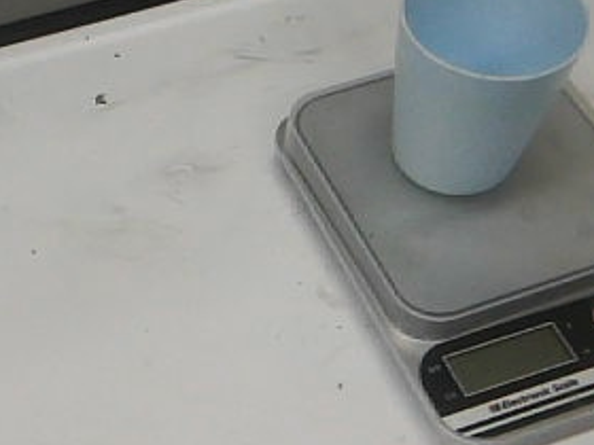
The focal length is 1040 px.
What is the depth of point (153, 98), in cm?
56.7
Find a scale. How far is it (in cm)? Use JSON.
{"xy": [537, 308], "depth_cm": 46.1}
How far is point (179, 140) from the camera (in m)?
0.550
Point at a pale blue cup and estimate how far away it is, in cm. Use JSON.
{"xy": [491, 24], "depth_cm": 45.9}
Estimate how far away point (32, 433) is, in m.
0.452
